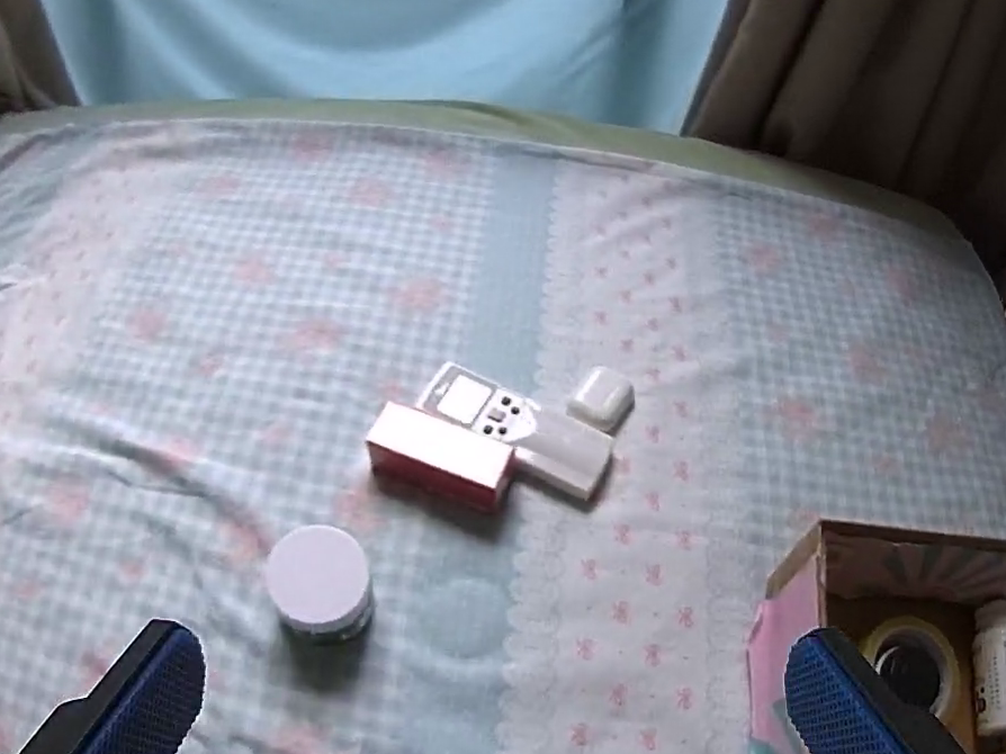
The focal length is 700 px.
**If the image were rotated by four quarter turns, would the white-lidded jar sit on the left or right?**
Left.

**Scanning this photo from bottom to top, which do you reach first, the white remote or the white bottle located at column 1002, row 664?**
The white bottle.

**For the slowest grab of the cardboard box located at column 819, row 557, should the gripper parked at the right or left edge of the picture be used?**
Left.

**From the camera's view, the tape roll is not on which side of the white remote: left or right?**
Left.

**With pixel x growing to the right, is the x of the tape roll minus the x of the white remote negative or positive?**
Positive.

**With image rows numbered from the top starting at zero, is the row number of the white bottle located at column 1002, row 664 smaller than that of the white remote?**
No.

